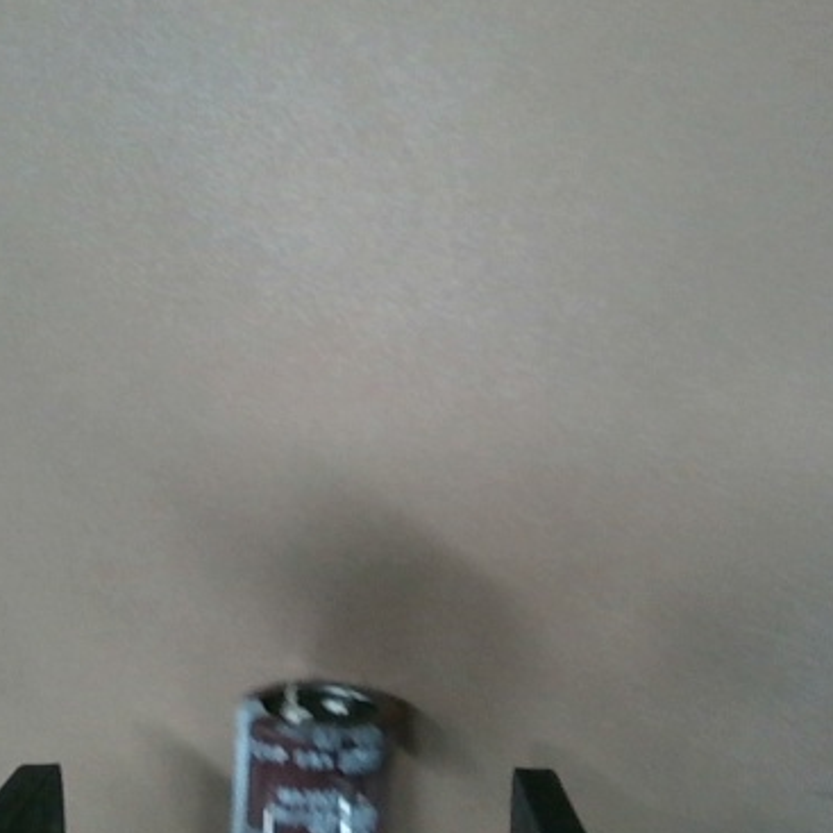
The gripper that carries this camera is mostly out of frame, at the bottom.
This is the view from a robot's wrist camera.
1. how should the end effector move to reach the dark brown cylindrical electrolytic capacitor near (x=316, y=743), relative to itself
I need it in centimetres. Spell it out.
Right: one centimetre, up: two centimetres, back: one centimetre
